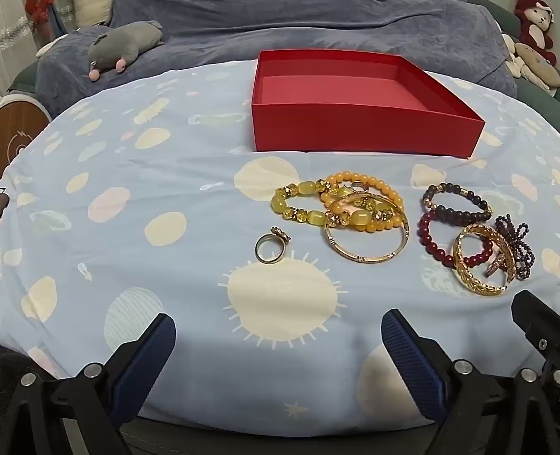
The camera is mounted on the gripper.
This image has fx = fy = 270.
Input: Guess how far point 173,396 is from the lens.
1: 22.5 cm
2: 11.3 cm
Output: 2: 11.3 cm
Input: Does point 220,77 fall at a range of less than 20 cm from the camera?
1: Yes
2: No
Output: 2: No
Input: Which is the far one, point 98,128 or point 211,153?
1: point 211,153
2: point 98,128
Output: 2: point 98,128
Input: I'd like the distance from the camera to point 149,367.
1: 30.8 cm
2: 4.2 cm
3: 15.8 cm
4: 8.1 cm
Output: 4: 8.1 cm
